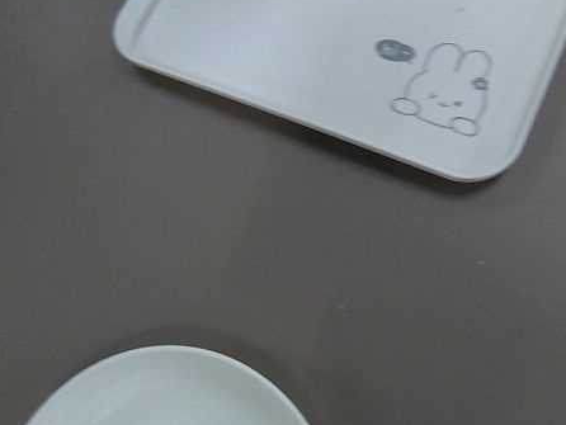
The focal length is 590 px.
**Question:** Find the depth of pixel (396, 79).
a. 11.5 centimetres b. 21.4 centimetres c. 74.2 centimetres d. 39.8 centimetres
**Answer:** d

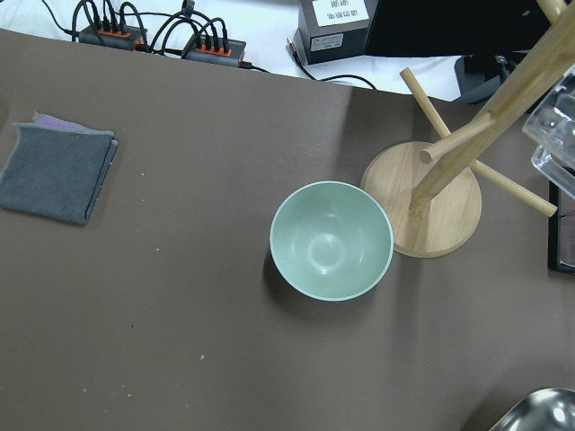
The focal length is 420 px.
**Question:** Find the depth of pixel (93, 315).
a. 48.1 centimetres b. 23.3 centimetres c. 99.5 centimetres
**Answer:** a

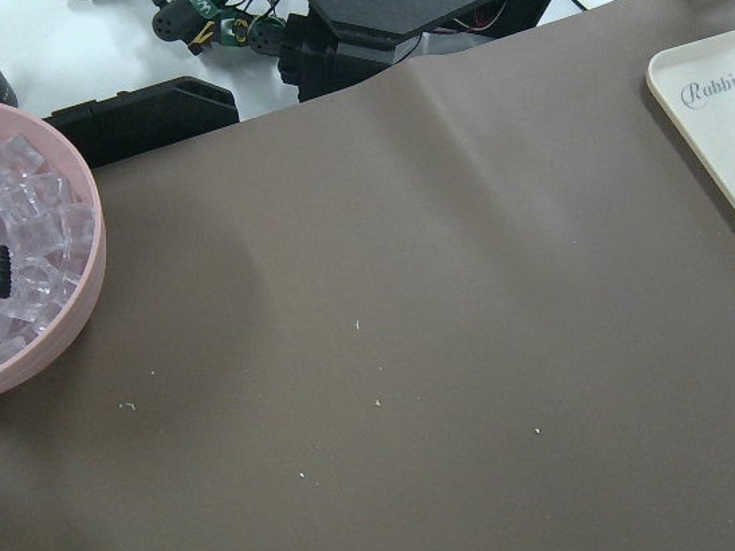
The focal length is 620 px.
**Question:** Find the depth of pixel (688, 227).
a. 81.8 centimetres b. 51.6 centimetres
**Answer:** b

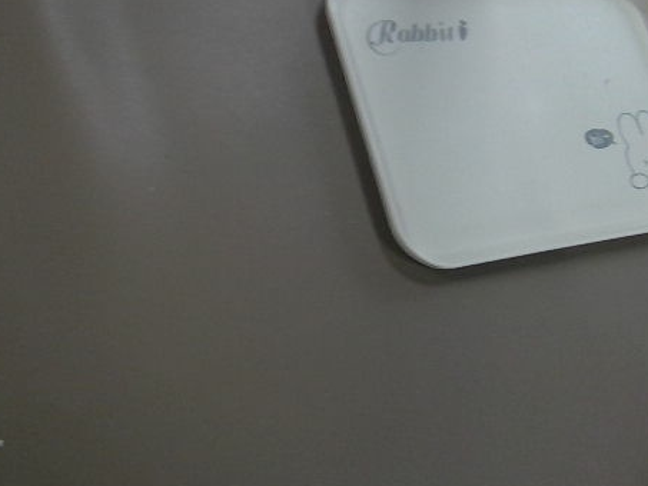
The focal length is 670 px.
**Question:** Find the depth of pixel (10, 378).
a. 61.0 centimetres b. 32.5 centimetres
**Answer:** b

